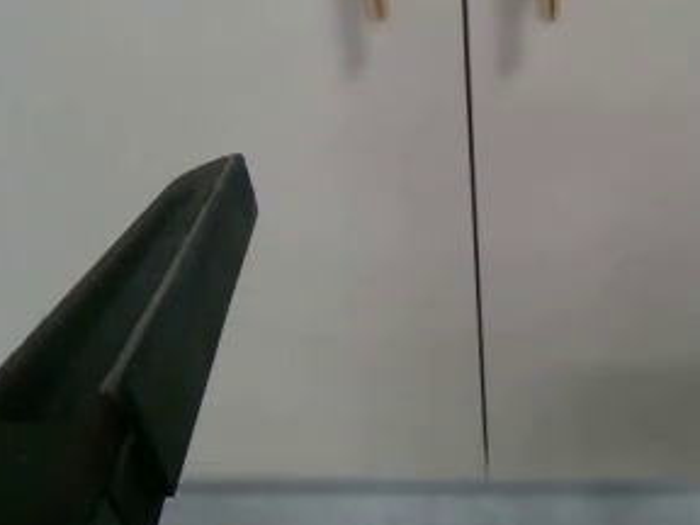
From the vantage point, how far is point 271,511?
869 mm

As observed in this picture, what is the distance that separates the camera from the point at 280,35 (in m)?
0.420

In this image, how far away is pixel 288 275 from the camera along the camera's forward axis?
0.555m

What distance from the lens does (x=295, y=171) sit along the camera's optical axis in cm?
48.7

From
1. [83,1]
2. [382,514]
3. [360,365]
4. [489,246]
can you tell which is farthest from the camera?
[382,514]

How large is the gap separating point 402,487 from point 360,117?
1.698 ft

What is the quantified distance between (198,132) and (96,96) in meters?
0.057

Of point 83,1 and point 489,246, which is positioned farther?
point 489,246

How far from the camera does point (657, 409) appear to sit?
2.053 feet

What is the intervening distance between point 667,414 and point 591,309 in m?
0.155

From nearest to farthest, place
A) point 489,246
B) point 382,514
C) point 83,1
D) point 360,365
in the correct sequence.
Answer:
point 83,1, point 489,246, point 360,365, point 382,514

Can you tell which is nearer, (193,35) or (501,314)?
(193,35)

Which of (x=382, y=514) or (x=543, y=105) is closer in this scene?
(x=543, y=105)

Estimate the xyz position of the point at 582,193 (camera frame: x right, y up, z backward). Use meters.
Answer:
(0.143, 0.043, -0.470)

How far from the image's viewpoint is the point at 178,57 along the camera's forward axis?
0.437 m

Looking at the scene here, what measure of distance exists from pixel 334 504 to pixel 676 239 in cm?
51.3

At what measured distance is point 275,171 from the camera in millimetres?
489

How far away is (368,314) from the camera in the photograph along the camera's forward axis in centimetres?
57.7

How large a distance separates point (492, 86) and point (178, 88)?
0.570 ft

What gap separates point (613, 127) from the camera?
1.420 feet

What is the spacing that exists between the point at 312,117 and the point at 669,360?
333 mm

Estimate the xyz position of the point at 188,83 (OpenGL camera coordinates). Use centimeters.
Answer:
(-8.7, 9.9, -45.0)

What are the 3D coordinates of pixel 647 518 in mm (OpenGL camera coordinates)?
(305, -265, -784)
